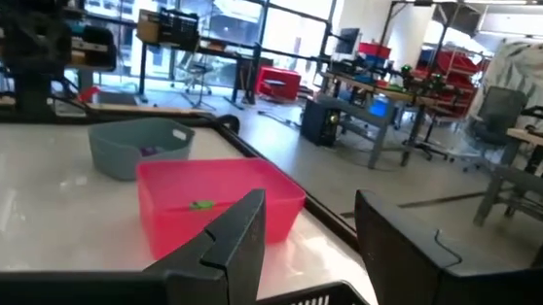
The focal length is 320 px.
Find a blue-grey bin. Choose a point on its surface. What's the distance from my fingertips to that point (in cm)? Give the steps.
Where the fingertips would meet: at (319, 210), depth: about 10.9 cm
Blue-grey bin: at (163, 132), depth: about 56.6 cm
Forward = object depth - fingertip depth = 56.6 - 10.9 = 45.7 cm
Right of the fingertips: about -23.3 cm
Down from the fingertips: about -6.0 cm
Straight-line distance = sqrt(forward^2 + right^2 + down^2) = sqrt(45.7^2 + (-23.3)^2 + (-6.0)^2) = 51.6 cm
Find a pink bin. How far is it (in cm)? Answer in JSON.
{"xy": [178, 183], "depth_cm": 42.1}
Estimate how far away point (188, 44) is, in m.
3.96
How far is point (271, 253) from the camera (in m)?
0.38
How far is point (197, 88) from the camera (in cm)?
468.7
